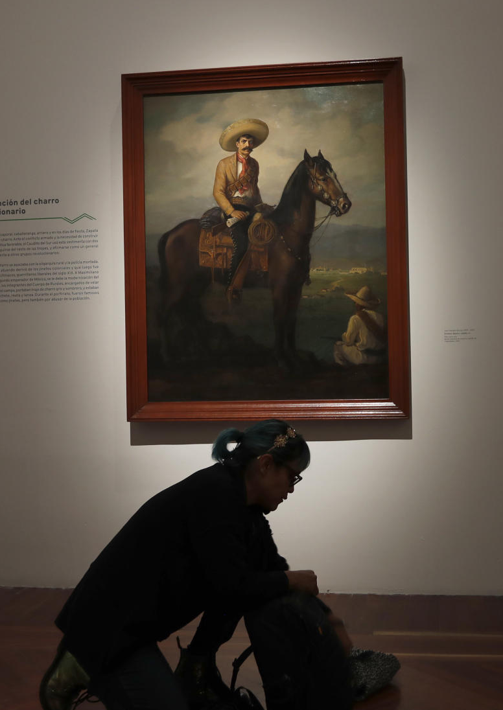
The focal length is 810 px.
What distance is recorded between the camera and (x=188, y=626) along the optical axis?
186 inches

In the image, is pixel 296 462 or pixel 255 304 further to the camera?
pixel 255 304

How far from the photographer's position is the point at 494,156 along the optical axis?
5.20 m

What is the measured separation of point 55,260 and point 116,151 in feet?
2.83

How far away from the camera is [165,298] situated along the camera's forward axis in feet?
18.0

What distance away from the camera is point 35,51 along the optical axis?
18.8 ft

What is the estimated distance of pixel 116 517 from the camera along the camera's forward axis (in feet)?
18.4

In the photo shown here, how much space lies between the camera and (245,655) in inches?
134

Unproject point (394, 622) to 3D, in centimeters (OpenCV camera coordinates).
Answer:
(84, 157, 471)

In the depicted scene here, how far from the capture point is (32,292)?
5.74m

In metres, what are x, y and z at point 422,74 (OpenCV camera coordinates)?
(1.11, -1.82, 5.29)

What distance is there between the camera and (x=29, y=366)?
574cm

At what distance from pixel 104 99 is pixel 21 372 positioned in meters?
1.98

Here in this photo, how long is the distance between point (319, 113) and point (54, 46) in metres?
1.92

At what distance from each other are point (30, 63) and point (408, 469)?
3.81 meters

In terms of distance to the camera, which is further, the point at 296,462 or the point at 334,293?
the point at 334,293

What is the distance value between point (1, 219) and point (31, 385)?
119cm

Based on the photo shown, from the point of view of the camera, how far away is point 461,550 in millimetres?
5222

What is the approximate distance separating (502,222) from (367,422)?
5.10 feet

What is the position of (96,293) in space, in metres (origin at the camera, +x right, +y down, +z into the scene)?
(-1.07, -0.43, 5.65)
